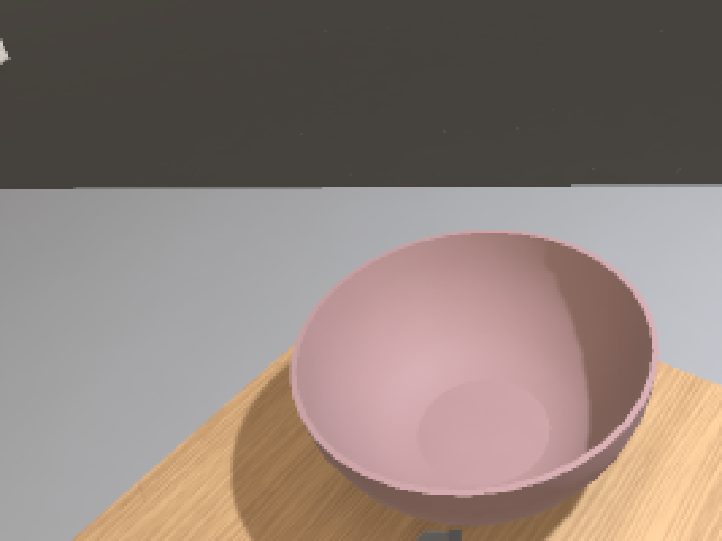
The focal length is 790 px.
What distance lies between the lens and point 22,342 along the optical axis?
22.33 inches

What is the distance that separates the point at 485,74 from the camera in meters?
2.193

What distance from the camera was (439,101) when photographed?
2.111 meters

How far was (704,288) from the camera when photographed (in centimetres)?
48.3

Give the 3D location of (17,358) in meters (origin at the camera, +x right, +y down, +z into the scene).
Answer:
(-0.221, 0.056, 0.555)

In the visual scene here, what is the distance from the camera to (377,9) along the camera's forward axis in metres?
2.711

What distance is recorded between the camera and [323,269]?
1.870 ft

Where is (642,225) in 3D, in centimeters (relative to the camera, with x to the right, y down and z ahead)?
(20.1, -3.2, 54.2)

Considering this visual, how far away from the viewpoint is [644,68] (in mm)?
2065

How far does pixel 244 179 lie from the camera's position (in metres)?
1.957

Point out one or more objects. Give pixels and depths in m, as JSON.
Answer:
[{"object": "bowl", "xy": [477, 374], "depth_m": 0.457}]
